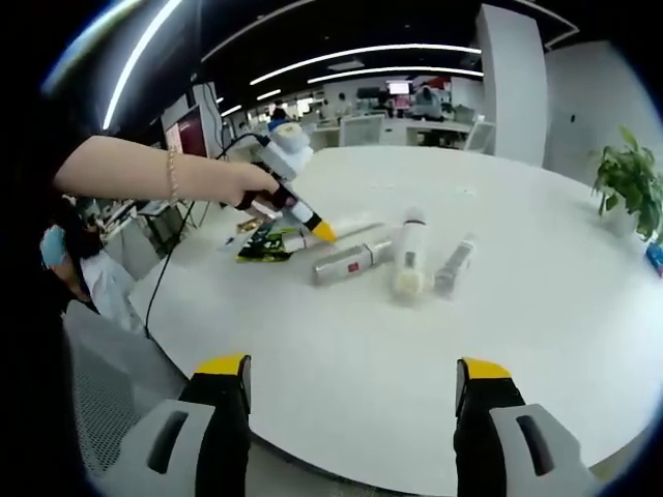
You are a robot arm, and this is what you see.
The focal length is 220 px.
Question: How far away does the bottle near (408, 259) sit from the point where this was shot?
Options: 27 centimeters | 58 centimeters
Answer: 27 centimeters

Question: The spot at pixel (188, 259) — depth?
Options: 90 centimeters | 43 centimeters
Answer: 43 centimeters

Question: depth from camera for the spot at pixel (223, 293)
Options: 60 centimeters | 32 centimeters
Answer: 32 centimeters

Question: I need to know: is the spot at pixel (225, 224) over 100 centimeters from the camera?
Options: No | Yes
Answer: No

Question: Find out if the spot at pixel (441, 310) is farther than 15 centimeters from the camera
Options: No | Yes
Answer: Yes

